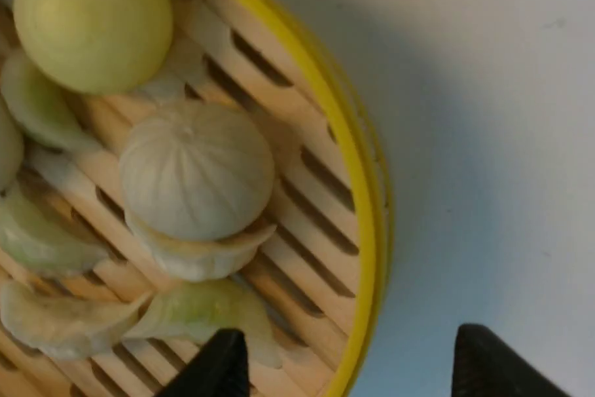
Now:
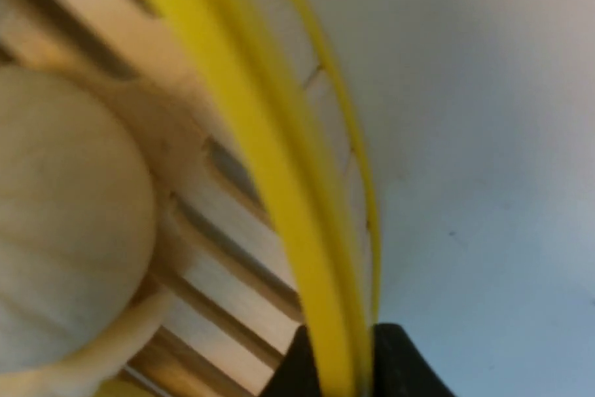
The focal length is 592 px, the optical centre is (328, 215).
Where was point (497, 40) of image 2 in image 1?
[458, 93]
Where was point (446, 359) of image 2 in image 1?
[451, 297]
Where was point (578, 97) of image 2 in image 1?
[508, 121]
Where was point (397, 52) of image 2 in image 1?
[404, 103]
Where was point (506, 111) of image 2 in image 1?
[469, 132]
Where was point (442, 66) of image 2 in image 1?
[429, 109]
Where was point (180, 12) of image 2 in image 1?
[304, 54]
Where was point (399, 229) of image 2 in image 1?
[413, 208]
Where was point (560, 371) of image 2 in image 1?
[527, 301]
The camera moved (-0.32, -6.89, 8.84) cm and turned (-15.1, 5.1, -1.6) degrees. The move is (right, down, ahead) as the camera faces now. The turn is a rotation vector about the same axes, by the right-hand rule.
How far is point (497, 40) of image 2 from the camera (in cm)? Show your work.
Match in image 1: (458, 93)
Lens distortion: small
Corrected for the turn = (458, 93) rotated by (15.1, -5.1, 1.6) degrees = (419, -76)
Shift in y = -76 - 40 = -116 px
Pixels from centre = -76 - 215 = -291 px
Depth = (focal length · move down - pixels from centre · move ahead) / shift = (592 · (-6.89) - (-291) · 8.84) / (-116) = (-4078.88 - (-2572.44)) / (-116) = -1506.44 / (-116) = 13.0 cm
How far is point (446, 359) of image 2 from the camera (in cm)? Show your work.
Match in image 1: (451, 297)
Lens distortion: small
Corrected for the turn = (451, 297) rotated by (15.1, -5.1, 1.6) degrees = (396, 143)
Shift in y = 143 - 359 = -216 px
Pixels from centre = 143 - 215 = -72 px
Depth = (focal length · move down - pixels from centre · move ahead) / shift = (592 · (-6.89) - (-72) · 8.84) / (-216) = (-4078.88 - (-636.48)) / (-216) = -3442.4 / (-216) = 15.9 cm
